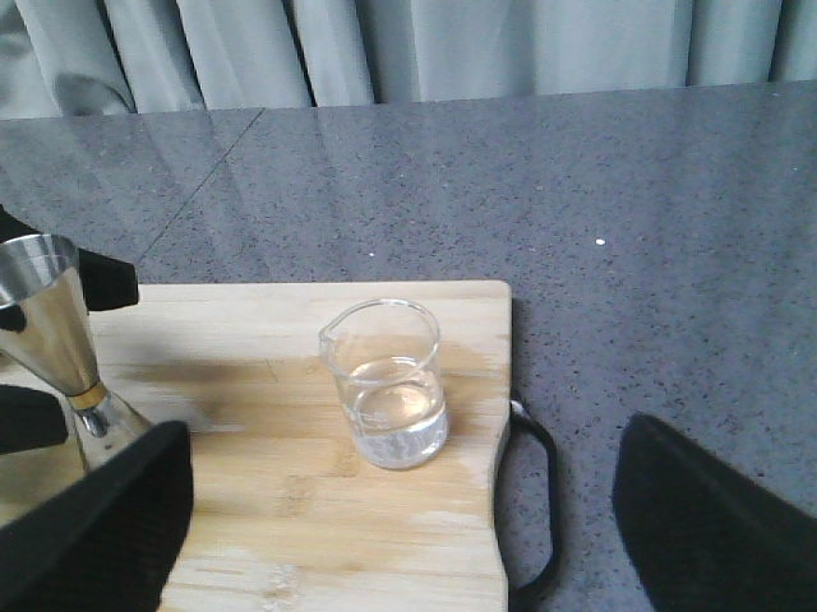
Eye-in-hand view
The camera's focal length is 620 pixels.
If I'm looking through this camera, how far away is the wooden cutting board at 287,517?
~10.3 in

